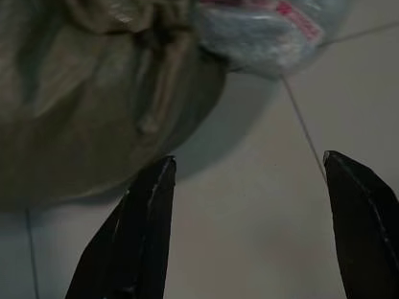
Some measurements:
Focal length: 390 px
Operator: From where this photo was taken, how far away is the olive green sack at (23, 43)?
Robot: about 41 centimeters
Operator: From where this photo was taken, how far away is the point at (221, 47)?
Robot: about 67 centimeters
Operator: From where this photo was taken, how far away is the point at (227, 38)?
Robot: about 66 centimeters
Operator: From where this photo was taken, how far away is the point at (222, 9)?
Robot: about 63 centimeters
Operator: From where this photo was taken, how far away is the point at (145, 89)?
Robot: about 48 centimeters
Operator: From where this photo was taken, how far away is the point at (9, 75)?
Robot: about 40 centimeters
